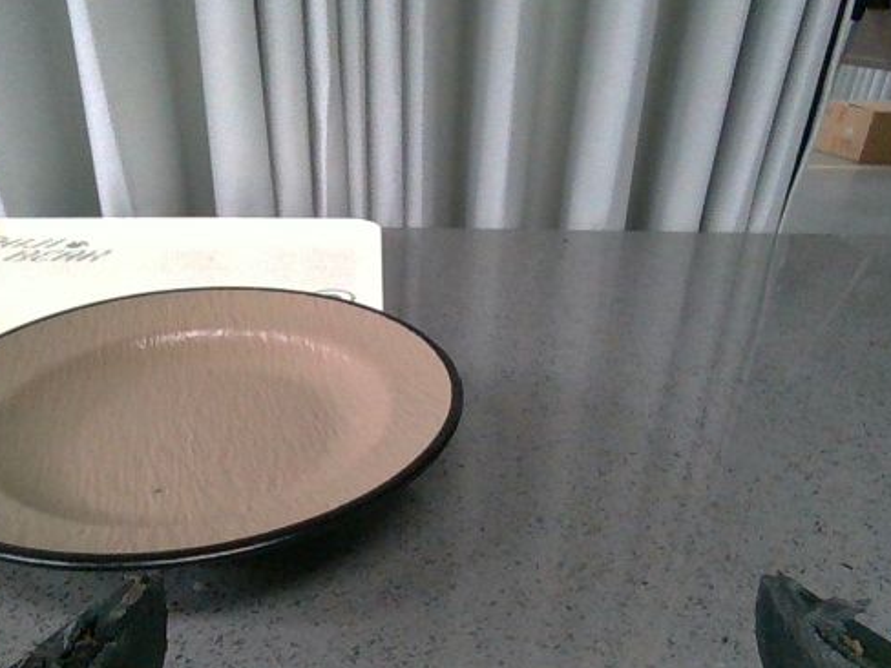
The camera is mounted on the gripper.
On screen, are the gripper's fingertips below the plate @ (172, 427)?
Yes.
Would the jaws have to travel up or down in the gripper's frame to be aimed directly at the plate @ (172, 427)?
Down.
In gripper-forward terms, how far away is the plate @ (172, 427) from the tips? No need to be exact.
0.21 m.
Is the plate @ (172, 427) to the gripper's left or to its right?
Left.
